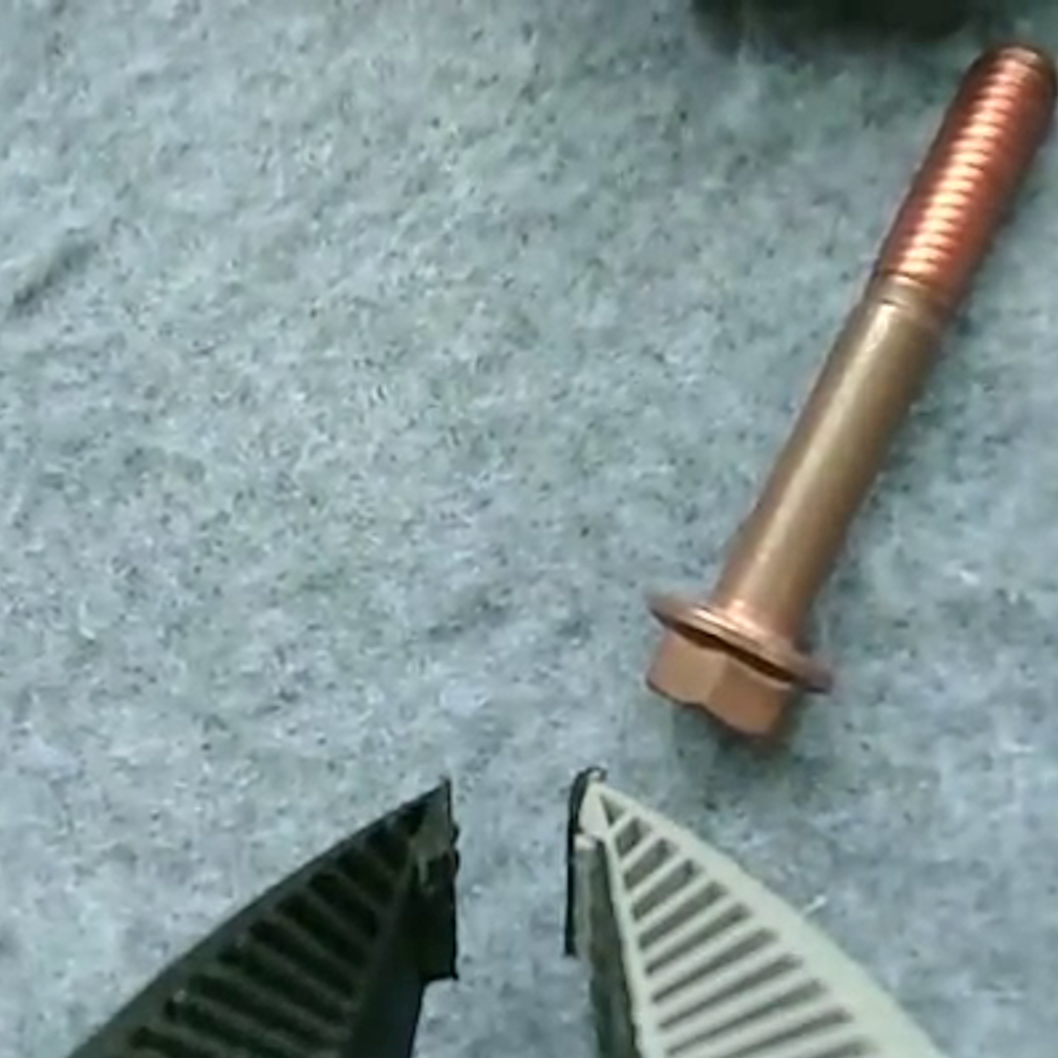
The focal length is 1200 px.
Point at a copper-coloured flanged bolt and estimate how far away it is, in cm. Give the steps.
Location: (838, 441)
Edges: (712, 712), (967, 71)
Size in the image = √((967 - 712)² + (712 - 71)²) = 690 px
Physical size ≈ 7.2 cm
Distance from the camera = focal length · physical size / size in the image = 1200 · 7.2 / 690 = 12.5 cm
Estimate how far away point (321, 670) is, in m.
0.147
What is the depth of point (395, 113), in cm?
14.5
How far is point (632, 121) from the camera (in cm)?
13.7
